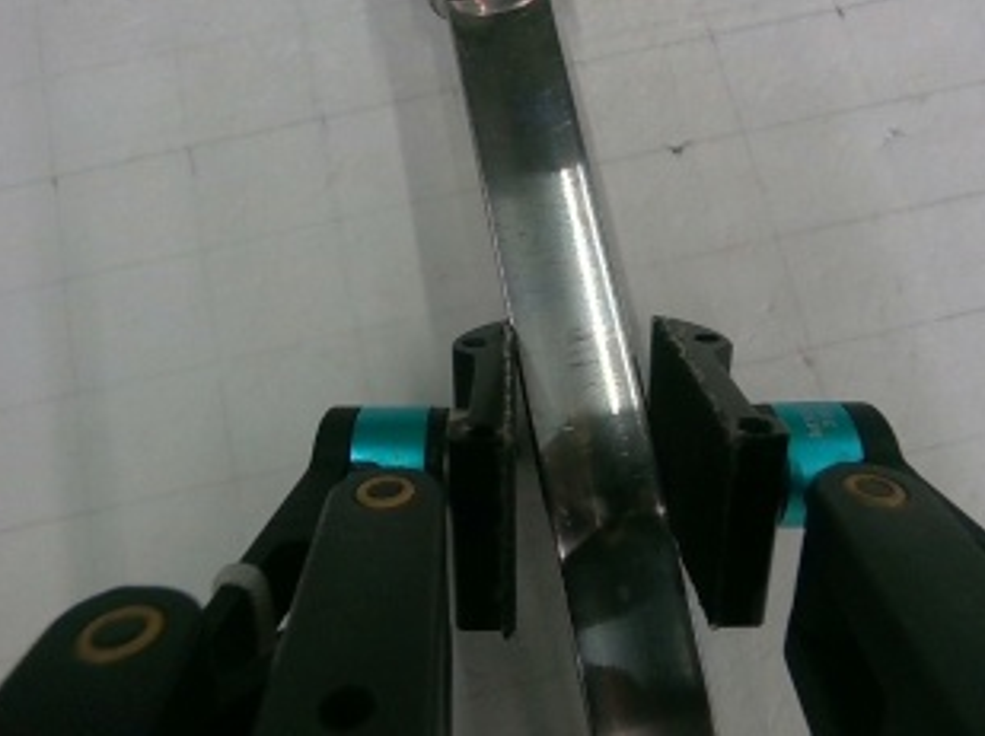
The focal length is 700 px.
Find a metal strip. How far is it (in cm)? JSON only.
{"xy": [565, 291], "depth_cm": 9.2}
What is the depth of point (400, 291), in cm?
11.7
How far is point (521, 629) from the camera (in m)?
0.106
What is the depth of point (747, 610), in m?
0.075
